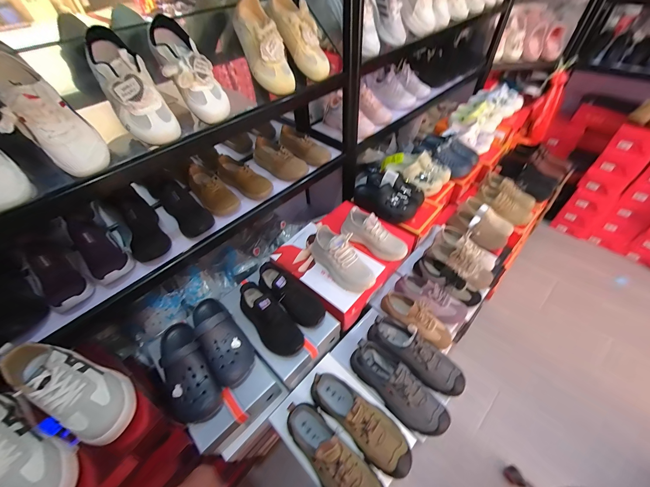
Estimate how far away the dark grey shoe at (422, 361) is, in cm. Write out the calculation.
Edges: (374, 321), (463, 390)
Physical size across the line of sight ≈ 29.8 cm
Size in pixels = √((463 - 374)² + (390 - 321)²) = 113 px
Focal length ≈ 270 px
Depth = focal length × physical size / size in pixels = 270 × 29.8 / 113 = 71.2 cm
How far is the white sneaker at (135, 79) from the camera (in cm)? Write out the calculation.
Edges: (93, 25), (162, 145)
Physical size across the line of sight ≈ 27.5 cm
Size in pixels = √((162 - 93)² + (145 - 25)²) = 138 px
Depth = focal length × physical size / size in pixels = 270 × 27.5 / 138 = 53.8 cm
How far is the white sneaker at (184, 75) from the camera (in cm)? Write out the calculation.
Edges: (151, 22), (225, 119)
Physical size across the line of sight ≈ 26.5 cm
Size in pixels = √((225 - 151)² + (119 - 22)²) = 122 px
Depth = focal length × physical size / size in pixels = 270 × 26.5 / 122 = 58.6 cm
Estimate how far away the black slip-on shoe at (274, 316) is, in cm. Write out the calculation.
Edges: (242, 284), (294, 354)
Physical size across the line of sight ≈ 22.8 cm
Size in pixels = √((294 - 242)² + (354 - 284)²) = 87 px
Depth = focal length × physical size / size in pixels = 270 × 22.8 / 87 = 70.8 cm
